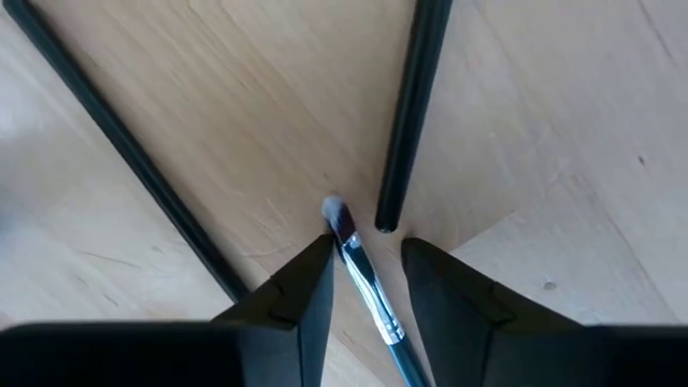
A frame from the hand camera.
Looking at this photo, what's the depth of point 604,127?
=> 8.5 cm
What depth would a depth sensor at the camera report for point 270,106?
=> 8.6 cm
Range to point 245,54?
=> 8.2 cm
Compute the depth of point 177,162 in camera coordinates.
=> 9.2 cm
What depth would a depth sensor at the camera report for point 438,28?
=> 7.7 cm
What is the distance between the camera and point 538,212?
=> 9.4 cm
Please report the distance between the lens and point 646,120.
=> 8.4 cm
